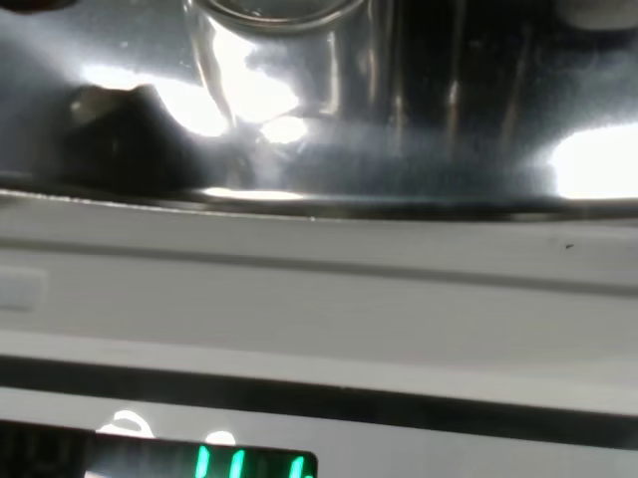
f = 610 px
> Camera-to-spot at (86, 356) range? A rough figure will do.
approx. 12 cm
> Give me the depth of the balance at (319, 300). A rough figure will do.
approx. 12 cm
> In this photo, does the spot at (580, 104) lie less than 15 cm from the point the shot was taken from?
yes
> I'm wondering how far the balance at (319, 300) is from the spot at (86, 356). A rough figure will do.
approx. 5 cm
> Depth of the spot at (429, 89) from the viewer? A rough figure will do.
approx. 12 cm
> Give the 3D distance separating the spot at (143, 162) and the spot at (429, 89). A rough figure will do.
approx. 6 cm
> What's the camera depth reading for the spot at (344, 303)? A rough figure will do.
approx. 12 cm
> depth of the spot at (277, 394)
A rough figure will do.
approx. 11 cm
